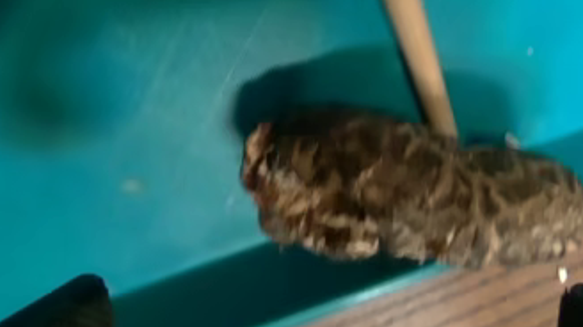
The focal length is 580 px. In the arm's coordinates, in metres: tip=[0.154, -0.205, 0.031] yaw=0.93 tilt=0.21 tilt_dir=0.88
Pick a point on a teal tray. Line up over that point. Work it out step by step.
Teal tray: pixel (167, 11)
Going straight down, the gripper lands at: (313, 238)
Error right in the image ~ -0.023 m
Error up in the image ~ 0.040 m
Image right, in the arm's axes = (cos(yaw), sin(yaw)) = (cos(0.93), sin(0.93)) = (0.598, 0.802)
Image up, in the arm's axes = (-sin(yaw), cos(yaw)) = (-0.802, 0.598)
Move = error right * image right + error up * image up = -0.023 * (0.598, 0.802) + 0.040 * (-0.802, 0.598) = (-0.046, 0.005) m
Goal = tip + move = (0.154, -0.205) + (-0.046, 0.005) = (0.108, -0.200) m
Distance to move = sqrt((-0.046)**2 + 0.005**2) = 0.046 m
Lined up before moving (within 0.02 m)? 0.046 >= 0.02, so no
